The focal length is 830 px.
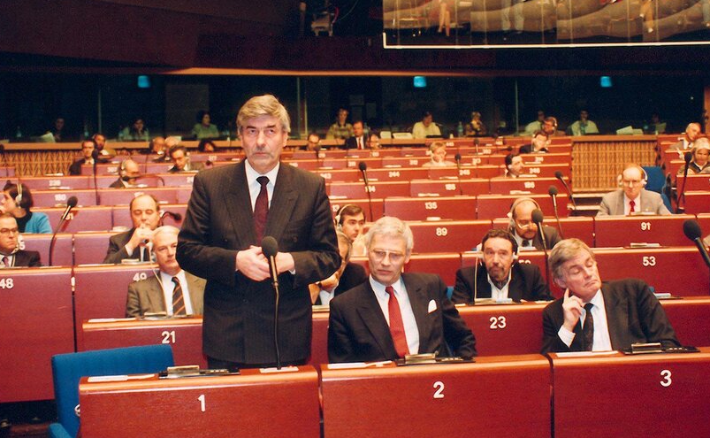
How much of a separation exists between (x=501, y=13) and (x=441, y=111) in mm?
3684

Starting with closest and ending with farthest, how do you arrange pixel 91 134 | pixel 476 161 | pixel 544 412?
pixel 544 412
pixel 476 161
pixel 91 134

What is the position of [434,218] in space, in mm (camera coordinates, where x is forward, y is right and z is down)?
(6047, 579, -6)

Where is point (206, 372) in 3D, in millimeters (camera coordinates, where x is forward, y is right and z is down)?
(1916, -343, 355)

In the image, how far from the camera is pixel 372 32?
16471 millimetres

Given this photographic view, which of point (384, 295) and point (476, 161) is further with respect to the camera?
point (476, 161)

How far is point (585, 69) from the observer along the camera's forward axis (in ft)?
50.0

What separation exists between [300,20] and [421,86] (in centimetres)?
265

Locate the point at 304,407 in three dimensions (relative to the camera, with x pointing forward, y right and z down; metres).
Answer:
(1.89, -0.11, 0.43)

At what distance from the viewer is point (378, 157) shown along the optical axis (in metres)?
11.5

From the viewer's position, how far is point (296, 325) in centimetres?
231

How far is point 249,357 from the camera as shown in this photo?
7.41 feet

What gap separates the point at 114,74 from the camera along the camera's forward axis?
13.9m

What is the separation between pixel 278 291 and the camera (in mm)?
2154

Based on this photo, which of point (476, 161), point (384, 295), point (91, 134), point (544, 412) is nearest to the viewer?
point (544, 412)

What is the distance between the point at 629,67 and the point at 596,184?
313cm

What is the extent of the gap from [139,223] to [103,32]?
7.67m

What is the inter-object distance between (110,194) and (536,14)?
317 inches

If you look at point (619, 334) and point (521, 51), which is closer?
point (619, 334)

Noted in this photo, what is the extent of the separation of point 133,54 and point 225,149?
241 centimetres

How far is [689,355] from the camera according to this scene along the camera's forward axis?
202 cm

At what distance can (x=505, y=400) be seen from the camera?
1942mm

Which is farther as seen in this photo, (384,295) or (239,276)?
(384,295)
